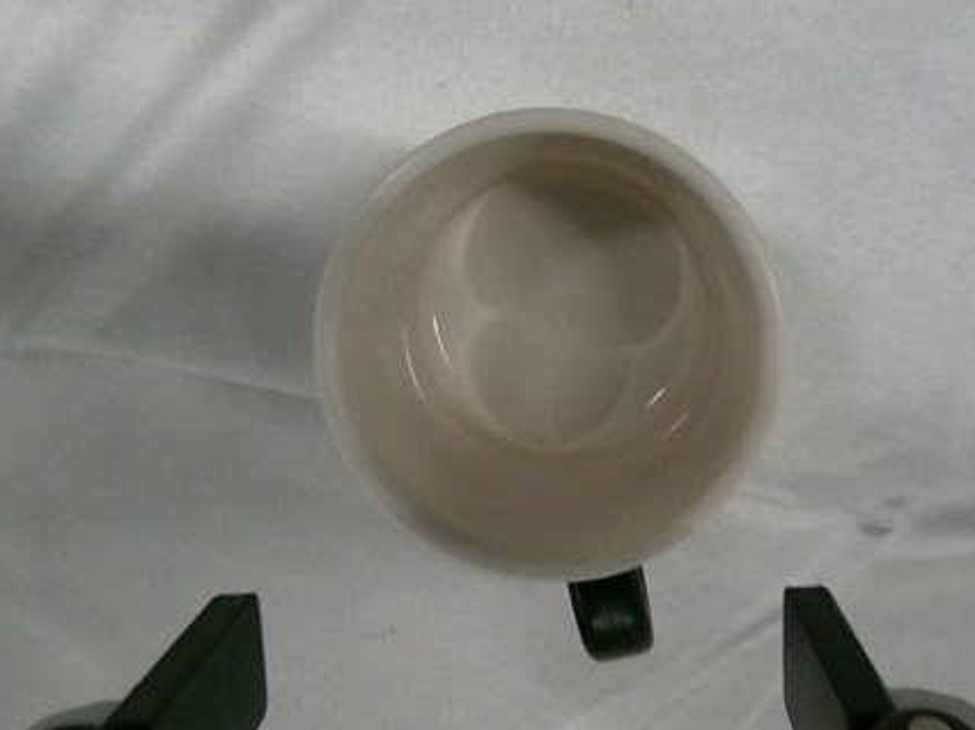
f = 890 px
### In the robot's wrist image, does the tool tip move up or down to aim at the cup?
Up

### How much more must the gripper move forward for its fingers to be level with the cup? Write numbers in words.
Four inches

